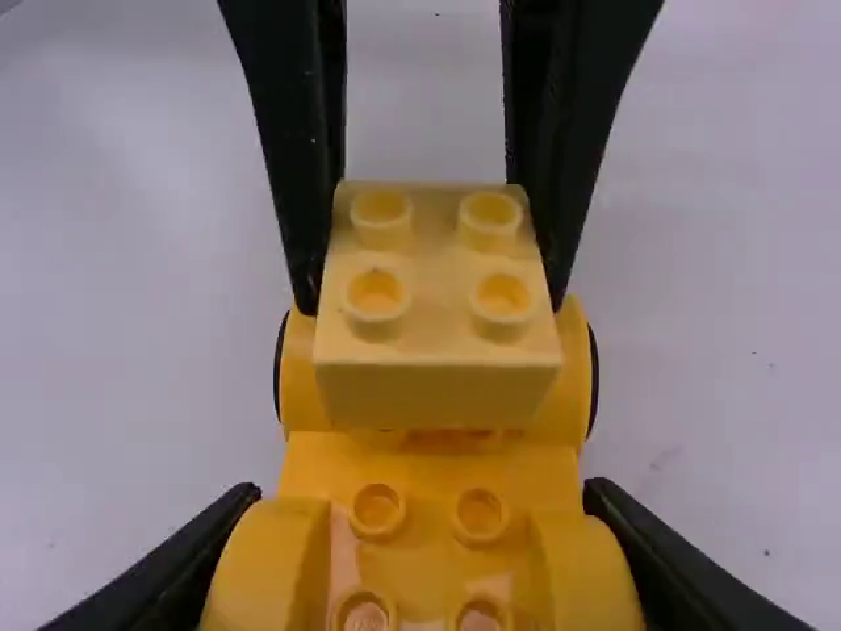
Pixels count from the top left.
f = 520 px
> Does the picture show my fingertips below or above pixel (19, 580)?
above
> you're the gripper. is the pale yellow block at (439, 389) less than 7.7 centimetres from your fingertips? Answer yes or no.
yes
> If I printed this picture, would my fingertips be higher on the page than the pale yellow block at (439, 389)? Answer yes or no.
no
